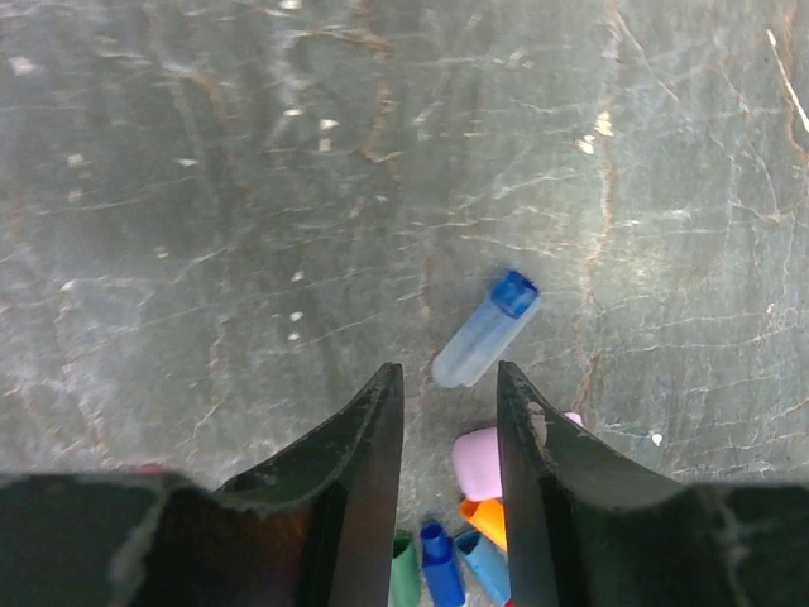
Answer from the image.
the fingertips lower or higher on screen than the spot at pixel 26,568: higher
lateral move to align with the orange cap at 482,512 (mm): 11 to the right
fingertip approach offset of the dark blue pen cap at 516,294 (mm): 28
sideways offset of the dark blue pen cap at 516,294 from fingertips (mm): 21 to the right
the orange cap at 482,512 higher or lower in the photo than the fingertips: lower
